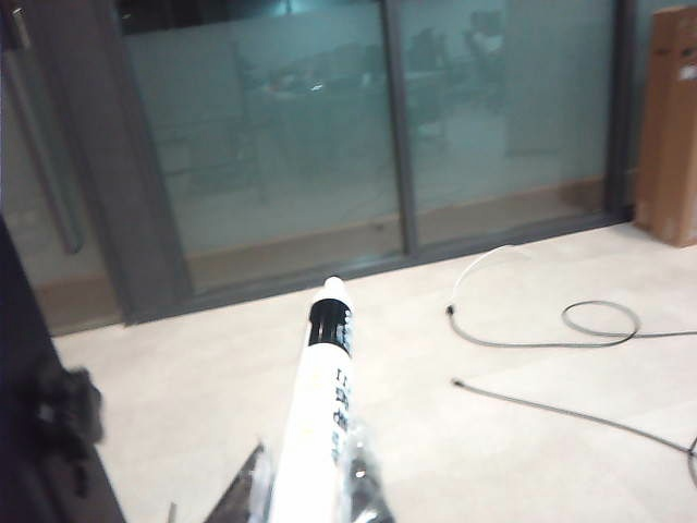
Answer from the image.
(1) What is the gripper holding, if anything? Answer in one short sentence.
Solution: The gripper is holding a white pen-like object with a black band near its tip.
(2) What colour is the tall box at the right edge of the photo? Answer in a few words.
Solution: Brown.
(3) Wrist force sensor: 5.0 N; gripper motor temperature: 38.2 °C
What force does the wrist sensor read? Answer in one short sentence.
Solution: The wrist force sensor reads 5.0 N.
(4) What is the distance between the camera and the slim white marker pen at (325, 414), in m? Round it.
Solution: The depth is 0.1 m.
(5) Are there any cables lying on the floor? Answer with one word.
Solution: Yes
